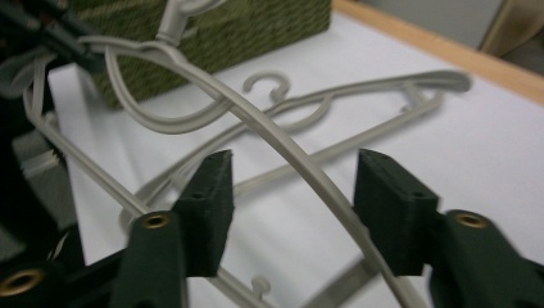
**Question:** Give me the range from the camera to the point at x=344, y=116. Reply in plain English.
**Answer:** Measured from the camera, the point at x=344, y=116 is 33.8cm away.

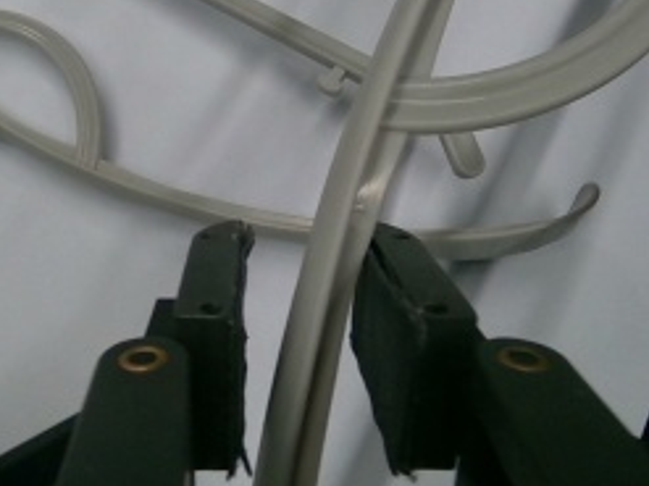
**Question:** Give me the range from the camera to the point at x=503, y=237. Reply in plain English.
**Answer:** Measured from the camera, the point at x=503, y=237 is 19.5cm away.

